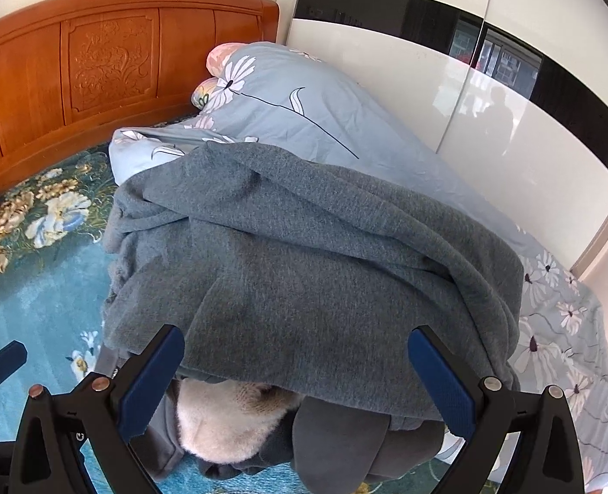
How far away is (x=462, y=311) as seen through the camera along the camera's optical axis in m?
0.153

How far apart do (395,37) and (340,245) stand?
1.282 m

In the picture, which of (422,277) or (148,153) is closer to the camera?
(422,277)

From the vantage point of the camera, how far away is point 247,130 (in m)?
0.649

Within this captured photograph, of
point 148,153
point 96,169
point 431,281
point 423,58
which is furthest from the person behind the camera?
point 423,58

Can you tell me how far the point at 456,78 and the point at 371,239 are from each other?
3.907ft

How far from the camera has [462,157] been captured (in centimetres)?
101.9

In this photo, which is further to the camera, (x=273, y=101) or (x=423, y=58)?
(x=423, y=58)

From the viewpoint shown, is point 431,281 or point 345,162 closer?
point 431,281

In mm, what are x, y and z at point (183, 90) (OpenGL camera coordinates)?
(-461, 609, -830)

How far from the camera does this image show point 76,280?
1.119 ft

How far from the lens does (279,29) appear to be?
3.340 ft

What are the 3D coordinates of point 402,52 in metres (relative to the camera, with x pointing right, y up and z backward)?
(0.458, 0.894, -0.926)

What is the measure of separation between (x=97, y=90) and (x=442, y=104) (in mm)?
1362

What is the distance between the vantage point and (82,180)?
1.719 feet

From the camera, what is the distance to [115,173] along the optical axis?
49.8cm

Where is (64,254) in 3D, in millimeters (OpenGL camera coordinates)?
(-467, -13, -366)

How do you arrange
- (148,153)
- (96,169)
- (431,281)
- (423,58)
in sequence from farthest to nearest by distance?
(423,58) > (96,169) > (148,153) > (431,281)

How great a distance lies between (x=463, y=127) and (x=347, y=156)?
744mm

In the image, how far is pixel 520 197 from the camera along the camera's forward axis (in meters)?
0.913

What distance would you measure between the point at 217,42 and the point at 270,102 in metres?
0.523

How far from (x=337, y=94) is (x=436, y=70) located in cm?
66.5

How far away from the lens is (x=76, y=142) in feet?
1.975
